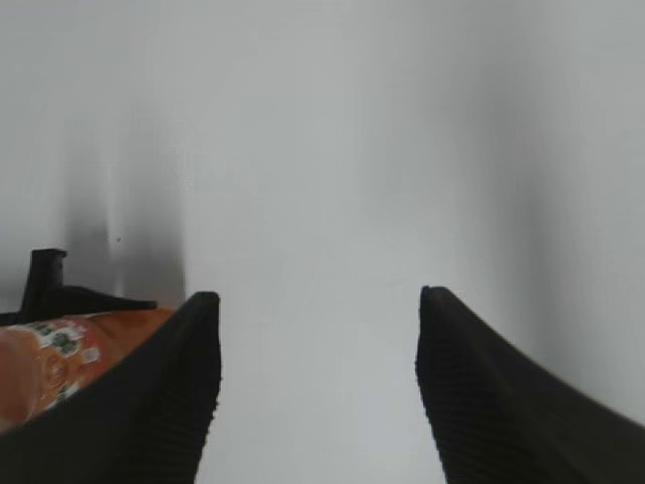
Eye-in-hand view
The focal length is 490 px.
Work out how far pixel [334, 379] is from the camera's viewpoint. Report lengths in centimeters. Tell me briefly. Along the camera's viewing axis, pixel [334, 379] is 41.0 cm out.
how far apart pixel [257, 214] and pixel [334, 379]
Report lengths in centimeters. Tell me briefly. The segment joining pixel [257, 214] and pixel [334, 379] has a length of 15.3 cm.
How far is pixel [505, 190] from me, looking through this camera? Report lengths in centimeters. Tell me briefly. From the lens, pixel [505, 190] is about 37.8 cm away.
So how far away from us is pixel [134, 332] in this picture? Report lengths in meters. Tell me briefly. Measured from the camera, pixel [134, 332] is 0.362 m away.
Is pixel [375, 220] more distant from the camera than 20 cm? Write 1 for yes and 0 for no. 1
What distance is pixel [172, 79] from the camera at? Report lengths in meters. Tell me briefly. The camera sees pixel [172, 79] at a depth of 0.448 m.
